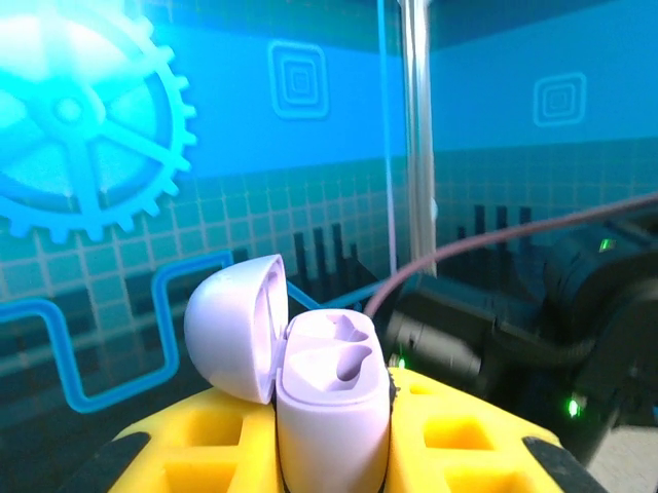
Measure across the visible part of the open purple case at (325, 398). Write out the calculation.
True span: about 4.6 cm
Endpoints: (226, 269), (384, 475)
Apparent span = sqrt((384 - 226)^2 + (475 - 269)^2) = 260 px
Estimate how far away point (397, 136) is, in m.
0.797
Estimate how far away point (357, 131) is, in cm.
72.4
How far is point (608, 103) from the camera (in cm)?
58.3
